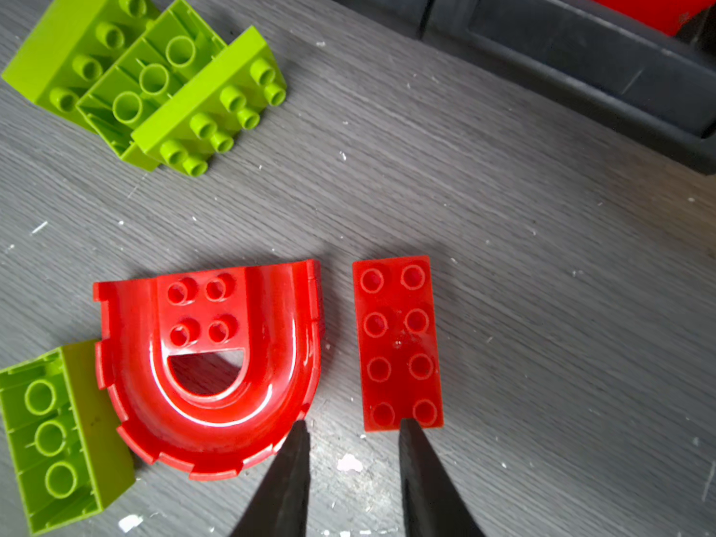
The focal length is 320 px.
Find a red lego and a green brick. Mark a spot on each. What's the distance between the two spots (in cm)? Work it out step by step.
Red lego: at (394, 302), depth ~ 12.7 cm
Green brick: at (169, 53), depth ~ 13.7 cm
Gap across the image ~ 13.5 cm
Depth gap = 13.7 - 12.7 = 1.0 cm
Straight-line distance = sqrt(gap across the image**2 + depth gap**2) = sqrt(13.5**2 + 1.0**2) = 13.5 cm
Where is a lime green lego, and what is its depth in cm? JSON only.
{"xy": [73, 459], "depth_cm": 13.7}
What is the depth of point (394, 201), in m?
0.150
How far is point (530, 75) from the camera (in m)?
0.118
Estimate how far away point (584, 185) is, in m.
0.144
